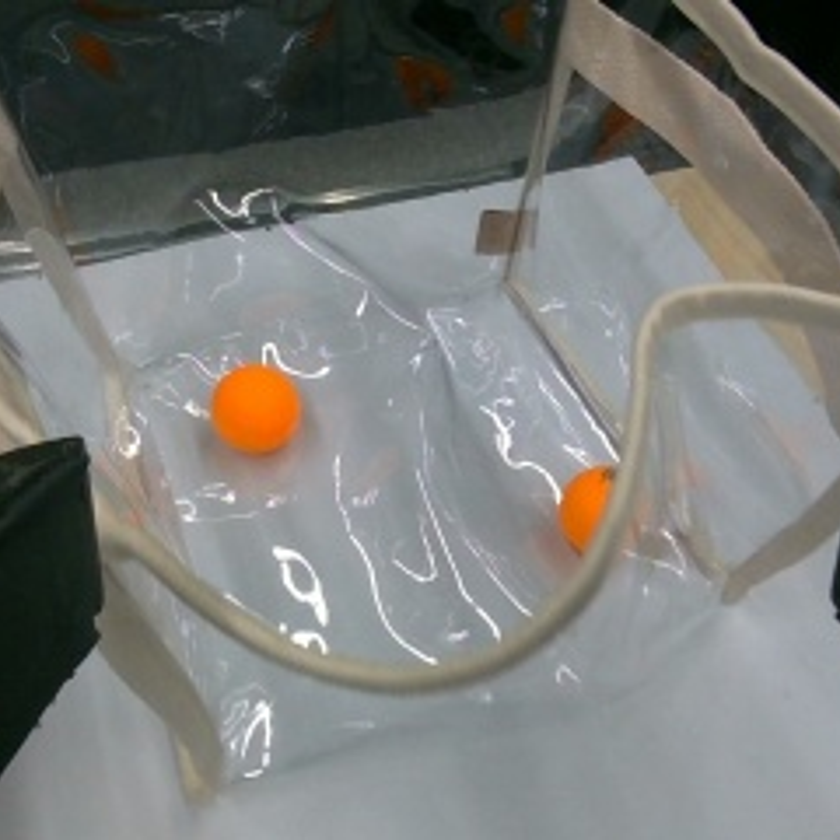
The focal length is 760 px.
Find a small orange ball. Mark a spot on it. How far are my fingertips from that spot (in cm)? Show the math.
Where the fingertips would meet: at (461, 463), depth ≈ 11.2 cm
Small orange ball: at (257, 397), depth ≈ 33.8 cm
Forward = object depth − fingertip depth = 33.8 − 11.2 = 22.6 cm
Right of the fingertips ≈ -7.3 cm
Down from the fingertips ≈ -1.6 cm
Straight-line distance = √(forward² + right² + down²) = √(22.6² + (-7.3)² + (-1.6)²) = 23.8 cm
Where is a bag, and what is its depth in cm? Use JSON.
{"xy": [530, 218], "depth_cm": 37.8}
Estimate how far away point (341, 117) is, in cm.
34.5
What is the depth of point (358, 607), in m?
0.321
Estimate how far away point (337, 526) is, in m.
0.340
